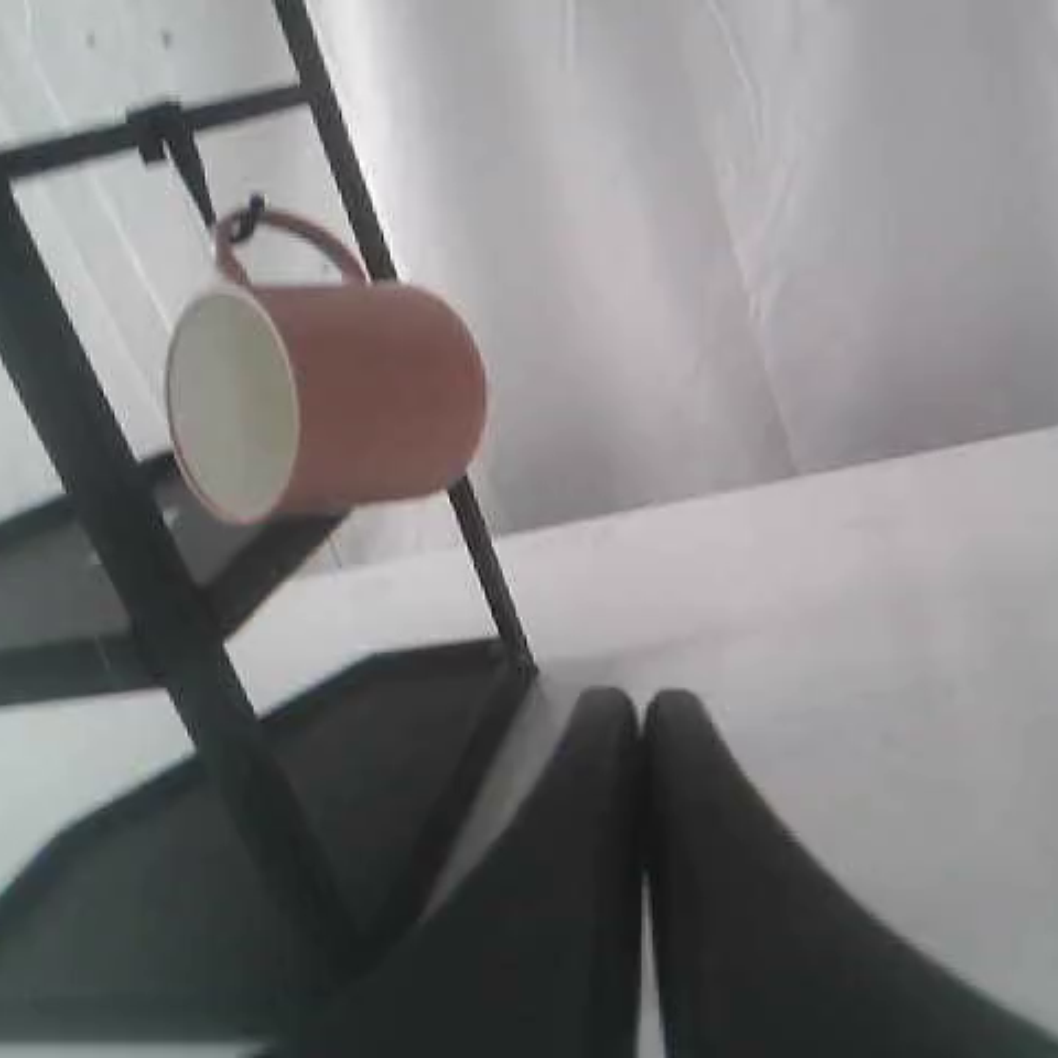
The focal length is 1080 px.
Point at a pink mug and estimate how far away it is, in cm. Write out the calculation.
Pixel: (318, 397)
Opposite edges: (166, 378), (470, 336)
Apparent span = sqrt((470 - 166)^2 + (378 - 336)^2) = 307 px
Actual span: about 11.4 cm
Depth = focal length * actual span / apparent span = 1080 * 11.4 / 307 = 40.1 cm
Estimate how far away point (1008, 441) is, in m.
0.750
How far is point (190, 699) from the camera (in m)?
0.374
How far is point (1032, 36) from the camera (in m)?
0.704
